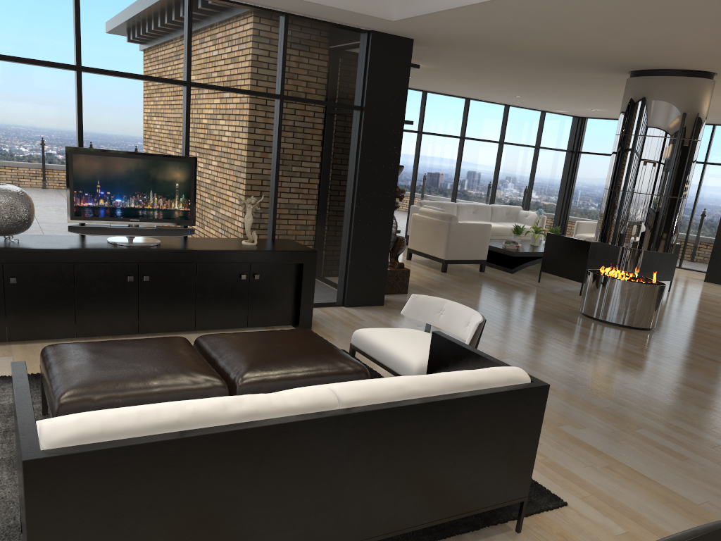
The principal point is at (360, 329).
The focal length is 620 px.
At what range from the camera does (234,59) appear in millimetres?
5465

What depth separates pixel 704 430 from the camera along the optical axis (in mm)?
4369

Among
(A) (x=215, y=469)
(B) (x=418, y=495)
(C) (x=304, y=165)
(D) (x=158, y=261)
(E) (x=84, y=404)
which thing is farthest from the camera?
(C) (x=304, y=165)

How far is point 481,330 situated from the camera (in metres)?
4.03

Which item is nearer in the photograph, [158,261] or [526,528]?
[526,528]

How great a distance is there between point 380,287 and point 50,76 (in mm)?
3633

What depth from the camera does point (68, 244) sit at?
4695 millimetres

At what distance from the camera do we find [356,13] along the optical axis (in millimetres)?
5245

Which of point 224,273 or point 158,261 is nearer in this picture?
point 158,261

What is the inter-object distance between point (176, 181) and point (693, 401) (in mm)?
4498

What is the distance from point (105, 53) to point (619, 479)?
16.0ft

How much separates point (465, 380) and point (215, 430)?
106cm

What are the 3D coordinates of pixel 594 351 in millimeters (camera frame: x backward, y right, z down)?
(-6022, 2268, 204)

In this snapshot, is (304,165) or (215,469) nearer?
(215,469)

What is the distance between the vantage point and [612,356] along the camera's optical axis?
5919 mm

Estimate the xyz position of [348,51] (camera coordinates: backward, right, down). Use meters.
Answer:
(-5.96, -0.12, -2.67)

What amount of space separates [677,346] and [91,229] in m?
5.74

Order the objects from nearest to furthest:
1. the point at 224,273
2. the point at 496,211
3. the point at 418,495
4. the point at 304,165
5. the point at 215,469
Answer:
the point at 215,469 < the point at 418,495 < the point at 224,273 < the point at 304,165 < the point at 496,211

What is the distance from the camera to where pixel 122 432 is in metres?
1.86

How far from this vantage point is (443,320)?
14.6 feet

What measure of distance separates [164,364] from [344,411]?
139cm

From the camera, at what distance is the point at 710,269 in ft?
35.8

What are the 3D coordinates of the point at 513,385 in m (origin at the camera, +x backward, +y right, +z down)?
(-2.65, 0.65, 0.24)
